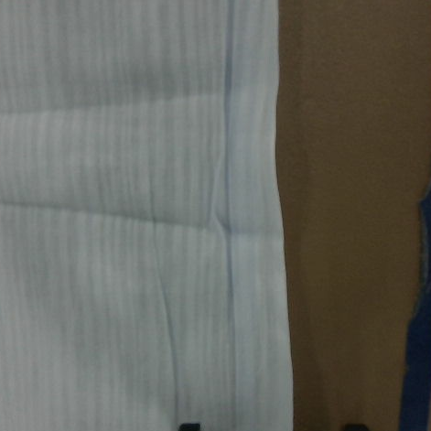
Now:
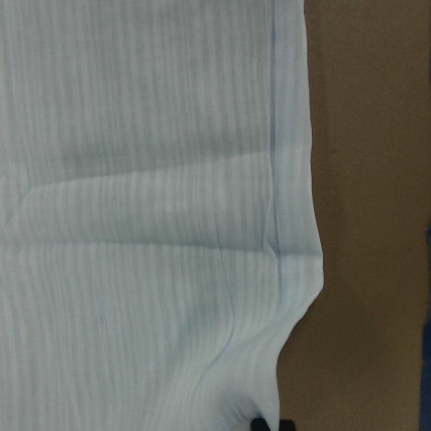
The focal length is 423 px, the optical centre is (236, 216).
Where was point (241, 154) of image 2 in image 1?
[186, 94]
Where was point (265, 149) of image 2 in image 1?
[218, 90]
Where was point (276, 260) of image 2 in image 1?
[225, 239]
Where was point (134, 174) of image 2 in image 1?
[45, 113]
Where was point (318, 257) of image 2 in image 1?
[279, 237]
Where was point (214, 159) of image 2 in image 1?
[151, 99]
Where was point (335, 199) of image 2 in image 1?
[306, 159]
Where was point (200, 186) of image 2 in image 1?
[131, 133]
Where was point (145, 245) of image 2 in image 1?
[55, 209]
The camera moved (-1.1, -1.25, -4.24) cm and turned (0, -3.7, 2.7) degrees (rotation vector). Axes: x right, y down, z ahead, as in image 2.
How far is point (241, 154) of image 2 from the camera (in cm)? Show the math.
Same point in image 1: (186, 94)
Lens distortion: small
With the camera's turn undone = (186, 94) rotated by (0, 3.7, -2.7) degrees = (208, 97)
Shift in y = 97 - 154 = -57 px
Pixels from centre = 97 - 216 = -119 px
Depth = (focal length * move down - pixels from centre * move ahead) / shift = (423 * (-1.25) - (-119) * (-4.24)) / (-57) = (-528.75 - 504.56) / (-57) = -1033.31 / (-57) = 18.1 cm
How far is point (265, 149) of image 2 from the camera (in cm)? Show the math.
Same point in image 1: (218, 90)
Lens distortion: small
With the camera's turn undone = (218, 90) rotated by (0, 3.7, -2.7) degrees = (239, 90)
Shift in y = 90 - 149 = -59 px
Pixels from centre = 90 - 216 = -126 px
Depth = (focal length * move down - pixels from centre * move ahead) / shift = (423 * (-1.25) - (-126) * (-4.24)) / (-59) = (-528.75 - 534.24) / (-59) = -1062.99 / (-59) = 18.0 cm
